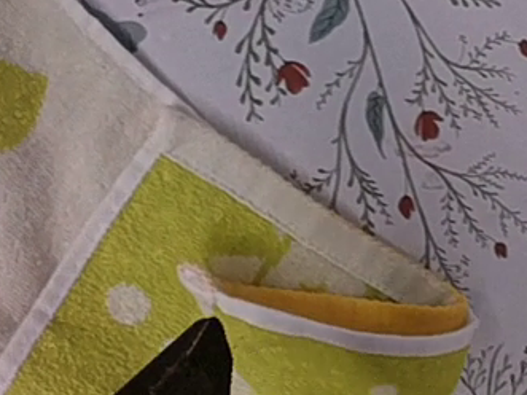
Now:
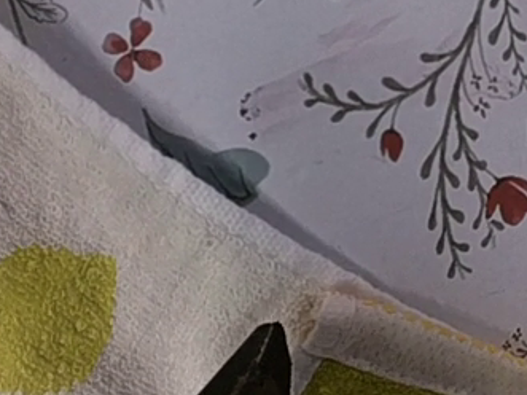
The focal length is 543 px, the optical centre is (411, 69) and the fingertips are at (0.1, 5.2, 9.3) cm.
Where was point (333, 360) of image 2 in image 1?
[166, 156]
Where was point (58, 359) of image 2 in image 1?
out of view
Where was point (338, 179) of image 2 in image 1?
[185, 45]
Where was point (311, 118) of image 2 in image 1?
[174, 8]
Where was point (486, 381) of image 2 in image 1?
[270, 200]
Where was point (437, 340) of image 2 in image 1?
[236, 160]
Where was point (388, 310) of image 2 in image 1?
[205, 132]
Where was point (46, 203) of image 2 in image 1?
[15, 38]
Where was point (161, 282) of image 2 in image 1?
[72, 93]
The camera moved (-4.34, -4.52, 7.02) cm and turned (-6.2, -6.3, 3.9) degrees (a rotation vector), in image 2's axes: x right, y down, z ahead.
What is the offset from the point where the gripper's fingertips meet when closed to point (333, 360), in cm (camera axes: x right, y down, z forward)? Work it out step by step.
Match in image 1: (166, 156)
Lens distortion: too large to triangulate
Depth ≈ 10.0 cm
Right of the camera ≈ -1.6 cm
Down from the camera ≈ 6.0 cm
Offset = (right, down, depth) - fingertips = (-1.6, 6.0, 10.0) - (0.1, 5.2, 9.3) = (-1.7, 0.8, 0.7) cm
Between the fingers? yes
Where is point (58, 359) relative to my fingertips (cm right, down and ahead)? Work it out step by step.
Match in image 1: out of view, so can't triangulate
Depth ≈ 8.2 cm
Right of the camera ≈ -7.1 cm
Down from the camera ≈ 5.8 cm
Offset = (right, down, depth) - fingertips = (-7.1, 5.8, 8.2) - (0.1, 5.2, 9.3) = (-7.2, 0.6, -1.1) cm
Between the fingers? no
